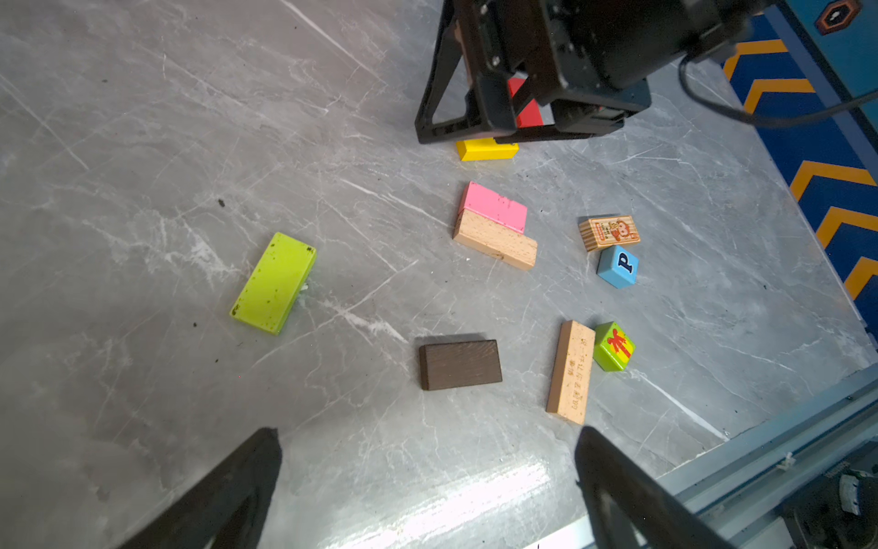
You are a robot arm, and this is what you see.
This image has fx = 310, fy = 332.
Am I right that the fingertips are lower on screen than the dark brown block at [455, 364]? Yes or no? Yes
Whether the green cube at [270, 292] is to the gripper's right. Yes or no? No
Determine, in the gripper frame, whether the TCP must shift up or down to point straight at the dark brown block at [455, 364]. Down
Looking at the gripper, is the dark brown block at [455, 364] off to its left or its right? Right
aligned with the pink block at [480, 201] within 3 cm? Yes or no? No
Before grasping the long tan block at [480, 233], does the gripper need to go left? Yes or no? No
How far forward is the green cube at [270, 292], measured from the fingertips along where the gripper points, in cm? Around 11.6 cm
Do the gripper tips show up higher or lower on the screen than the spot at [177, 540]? Higher
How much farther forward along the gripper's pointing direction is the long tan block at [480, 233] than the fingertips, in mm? Around 190 mm
